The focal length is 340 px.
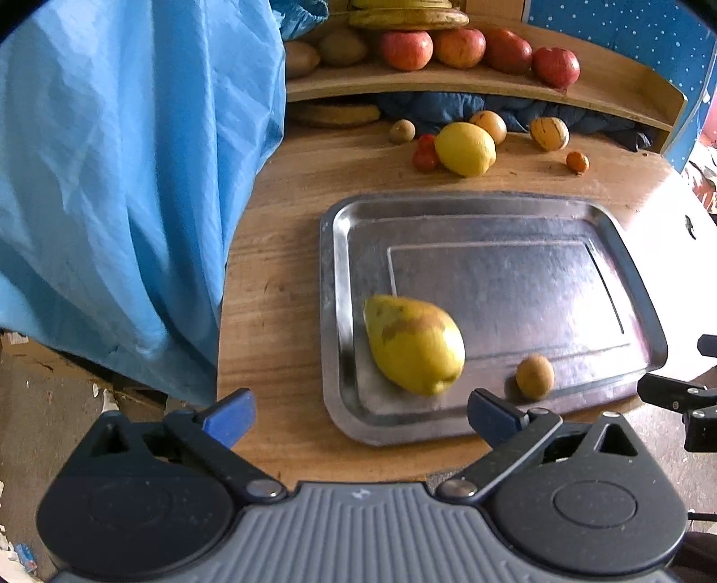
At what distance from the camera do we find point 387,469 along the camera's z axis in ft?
0.634

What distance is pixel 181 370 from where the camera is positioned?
1.049 feet

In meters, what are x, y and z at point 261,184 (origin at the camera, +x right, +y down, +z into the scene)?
(-0.104, -0.134, 0.321)

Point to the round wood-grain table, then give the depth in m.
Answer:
(274, 287), 0.260 m

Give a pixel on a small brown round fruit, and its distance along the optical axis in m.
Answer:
(401, 131), 0.329 m

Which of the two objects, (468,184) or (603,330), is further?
(468,184)

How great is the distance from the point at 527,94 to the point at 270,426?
45.3cm

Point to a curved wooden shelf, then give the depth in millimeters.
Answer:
(604, 85), 345 millimeters

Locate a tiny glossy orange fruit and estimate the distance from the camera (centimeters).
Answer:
(577, 161), 31.0 centimeters

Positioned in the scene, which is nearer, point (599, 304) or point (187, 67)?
point (187, 67)

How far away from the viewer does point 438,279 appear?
0.257 m

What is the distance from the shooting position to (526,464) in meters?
0.066

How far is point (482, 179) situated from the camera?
0.316 metres

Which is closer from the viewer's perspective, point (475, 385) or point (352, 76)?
point (475, 385)

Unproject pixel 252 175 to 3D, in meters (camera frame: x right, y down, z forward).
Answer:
(-0.100, -0.125, 0.278)

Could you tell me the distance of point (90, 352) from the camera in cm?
32.7

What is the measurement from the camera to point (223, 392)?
219 millimetres

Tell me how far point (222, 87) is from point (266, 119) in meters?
0.058

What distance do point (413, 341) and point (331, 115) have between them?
12.14 inches

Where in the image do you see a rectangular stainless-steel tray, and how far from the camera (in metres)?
[493,215], 0.287 metres

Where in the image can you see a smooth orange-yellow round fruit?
(489, 125)

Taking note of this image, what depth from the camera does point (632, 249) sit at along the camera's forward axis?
0.255 metres

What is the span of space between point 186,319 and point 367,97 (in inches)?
12.98
